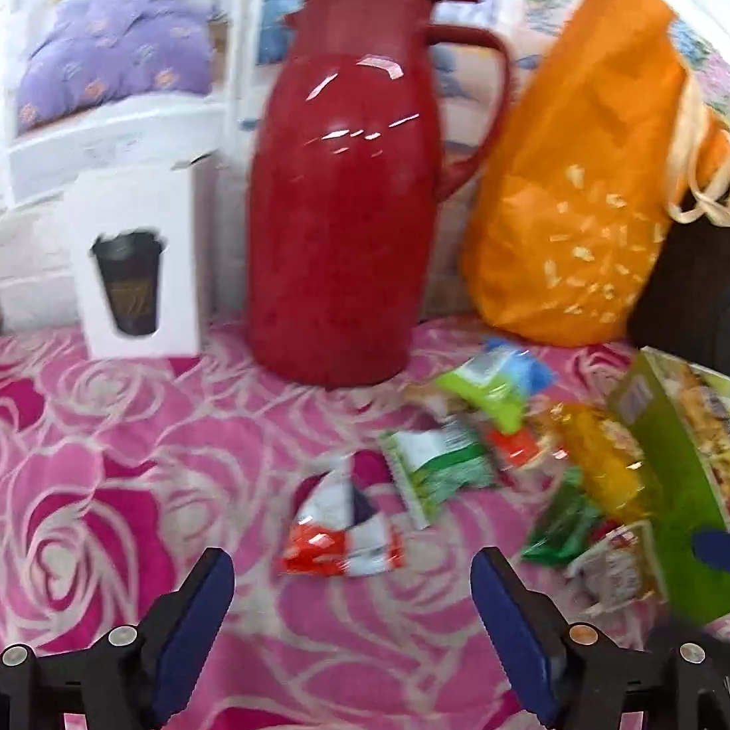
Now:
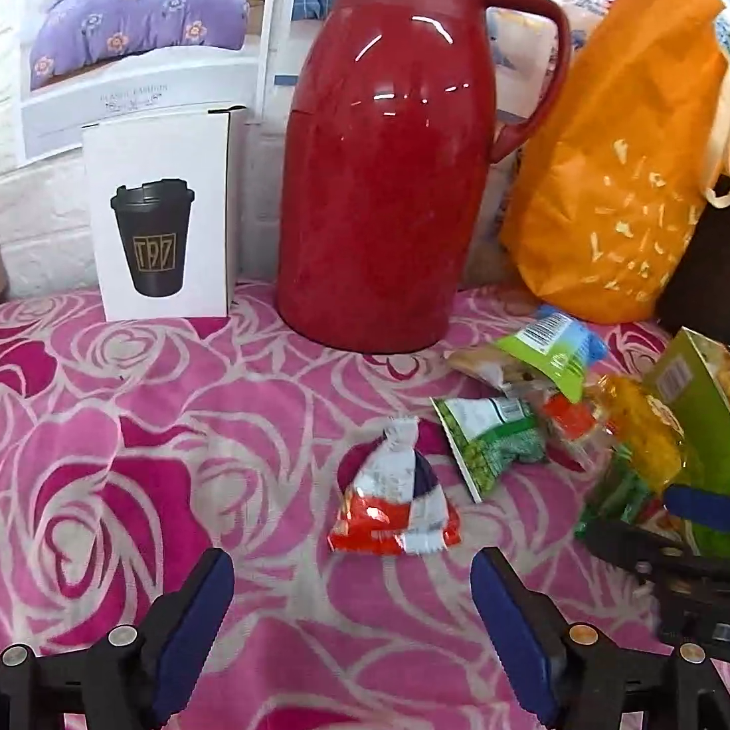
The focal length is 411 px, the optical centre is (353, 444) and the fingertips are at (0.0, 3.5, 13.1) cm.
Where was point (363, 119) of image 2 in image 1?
[316, 162]
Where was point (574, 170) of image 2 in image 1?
[526, 200]
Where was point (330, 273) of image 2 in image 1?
[293, 311]
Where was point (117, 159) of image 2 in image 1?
[95, 211]
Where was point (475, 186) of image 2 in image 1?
[426, 220]
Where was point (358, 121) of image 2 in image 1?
[312, 164]
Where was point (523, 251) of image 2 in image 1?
[480, 281]
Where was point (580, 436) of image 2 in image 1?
[525, 463]
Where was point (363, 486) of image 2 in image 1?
[308, 515]
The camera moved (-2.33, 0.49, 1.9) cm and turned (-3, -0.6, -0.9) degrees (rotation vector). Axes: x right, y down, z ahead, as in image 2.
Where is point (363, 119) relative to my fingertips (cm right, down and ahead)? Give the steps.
Match in image 1: (316, 162)
Lens distortion: too large to triangulate
Estimated depth: about 16.5 cm
Right of the camera: about 0.5 cm
Down from the camera: about -17.0 cm
Offset = (right, down, depth) - fingertips = (0.5, -17.0, 16.5) - (0.0, 3.5, 13.1) = (0.5, -20.5, 3.4) cm
Would the fingertips close on that exact spot? no
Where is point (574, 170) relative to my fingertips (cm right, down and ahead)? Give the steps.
Match in image 1: (526, 200)
Lens distortion: too large to triangulate
Estimated depth: about 19.6 cm
Right of the camera: about 14.6 cm
Down from the camera: about -18.1 cm
Offset = (right, down, depth) - fingertips = (14.6, -18.1, 19.6) - (0.0, 3.5, 13.1) = (14.6, -21.6, 6.5) cm
Would the fingertips close on that exact spot? no
